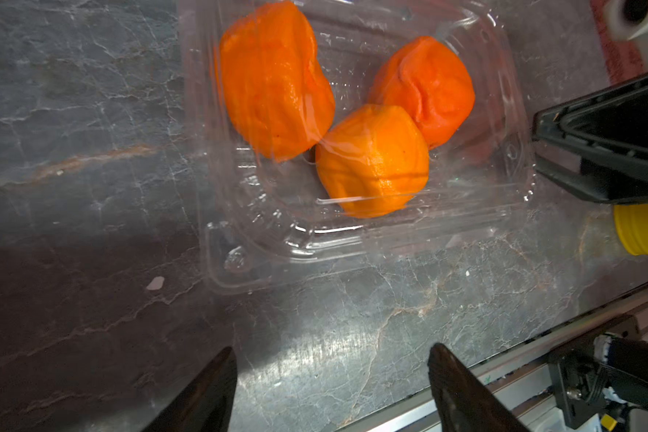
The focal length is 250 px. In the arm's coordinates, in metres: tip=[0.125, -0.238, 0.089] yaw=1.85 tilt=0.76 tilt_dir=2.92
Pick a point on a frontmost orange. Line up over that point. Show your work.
Frontmost orange: at (374, 151)
Spot straight below the gripper: (285, 317)
Offset right in the picture ≈ 0.033 m
Offset up in the picture ≈ 0.093 m
Picture right, in the arm's axes = (cos(yaw), sin(yaw)) = (cos(1.85), sin(1.85)) = (-0.276, 0.961)
Picture up, in the arm's axes = (-sin(yaw), cos(yaw)) = (-0.961, -0.276)
Move = offset right · picture right + offset up · picture up = 0.033 · (-0.276, 0.961) + 0.093 · (-0.961, -0.276) = (-0.098, 0.006) m
Goal = tip + move = (0.125, -0.238) + (-0.098, 0.006) = (0.027, -0.232) m
Length of the move = √((-0.098)² + 0.006²) = 0.098 m
Lined up already (within 0.02 m)? 0.098 ≥ 0.02, so no
